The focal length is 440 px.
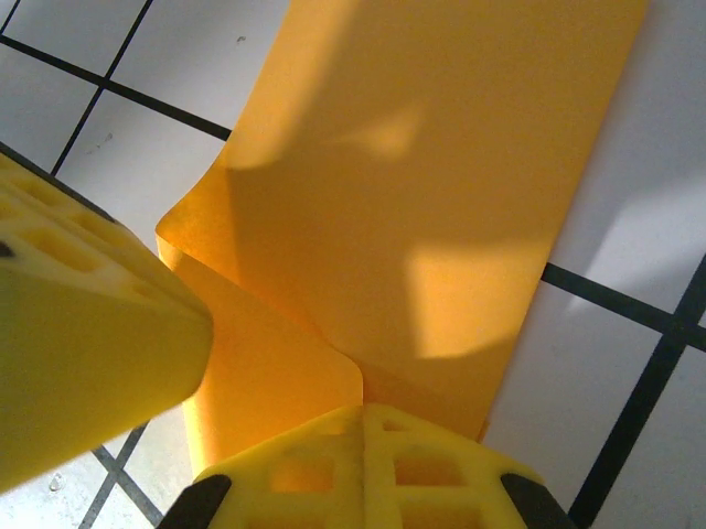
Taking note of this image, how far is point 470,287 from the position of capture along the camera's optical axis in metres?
0.094

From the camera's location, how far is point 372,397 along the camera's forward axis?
0.098 m

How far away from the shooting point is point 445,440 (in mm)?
73

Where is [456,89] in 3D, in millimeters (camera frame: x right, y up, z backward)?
(26, 44, -107)

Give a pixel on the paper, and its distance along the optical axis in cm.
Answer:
(441,165), 10.4 cm

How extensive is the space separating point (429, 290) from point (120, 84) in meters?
0.146

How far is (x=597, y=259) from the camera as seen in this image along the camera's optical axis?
8.6cm

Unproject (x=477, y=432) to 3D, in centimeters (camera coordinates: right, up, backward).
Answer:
(2.5, -3.3, -8.8)

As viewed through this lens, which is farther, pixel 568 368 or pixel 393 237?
pixel 393 237

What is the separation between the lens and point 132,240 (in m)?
0.092

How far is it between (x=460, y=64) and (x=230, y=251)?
0.078 meters

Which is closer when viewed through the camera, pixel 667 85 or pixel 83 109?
pixel 667 85

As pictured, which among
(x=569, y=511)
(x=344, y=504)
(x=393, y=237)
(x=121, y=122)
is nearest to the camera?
(x=344, y=504)

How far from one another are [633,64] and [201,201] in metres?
0.115

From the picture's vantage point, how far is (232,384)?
0.357 ft

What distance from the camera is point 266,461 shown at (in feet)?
0.224

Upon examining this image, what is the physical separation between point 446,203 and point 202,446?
0.085 m

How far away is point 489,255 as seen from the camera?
94mm
